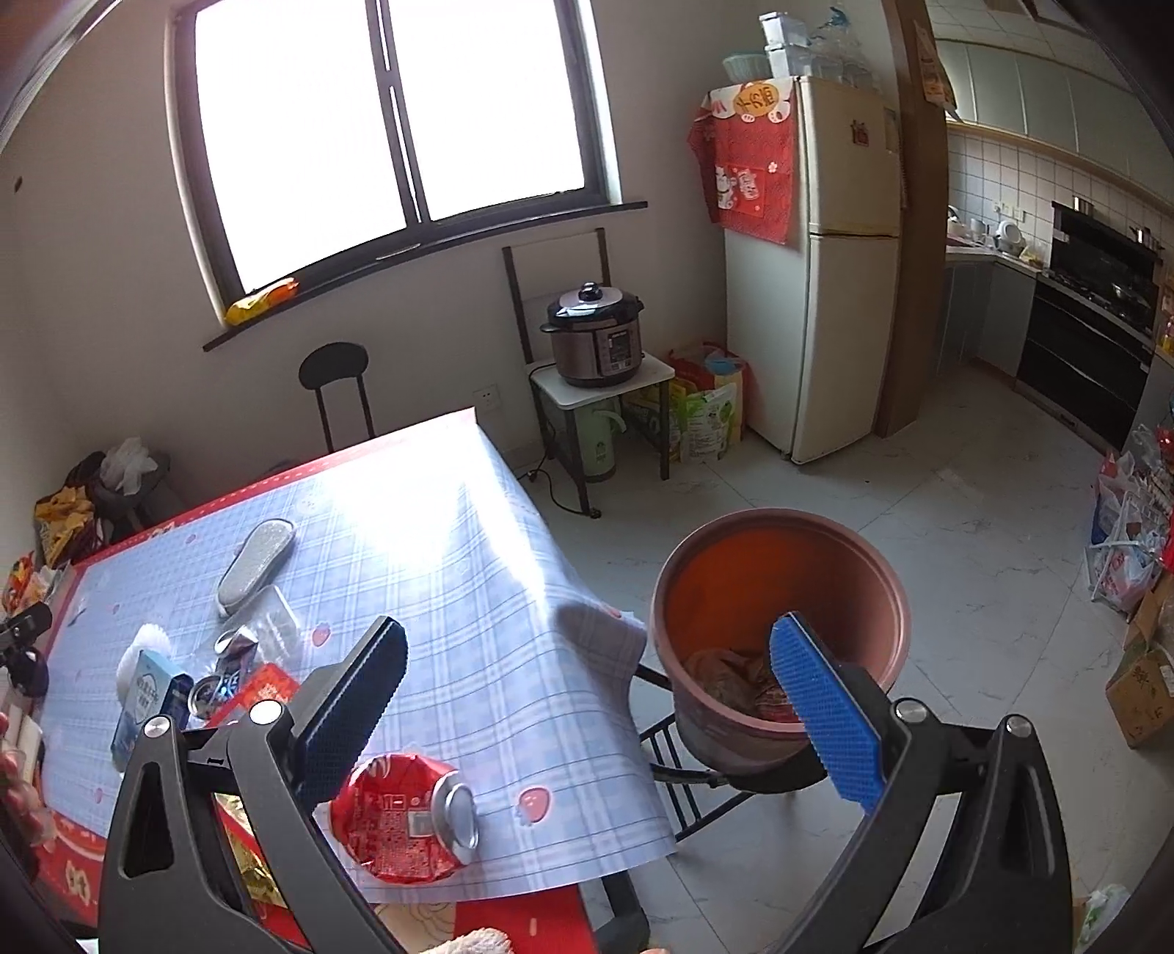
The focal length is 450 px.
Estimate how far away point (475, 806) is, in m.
0.250
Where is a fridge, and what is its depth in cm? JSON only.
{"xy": [808, 306], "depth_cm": 118.5}
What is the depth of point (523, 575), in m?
0.373
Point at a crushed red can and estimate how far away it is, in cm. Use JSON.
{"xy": [405, 813], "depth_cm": 22.2}
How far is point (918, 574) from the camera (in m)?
1.112
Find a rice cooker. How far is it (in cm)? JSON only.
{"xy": [593, 326], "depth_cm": 118.5}
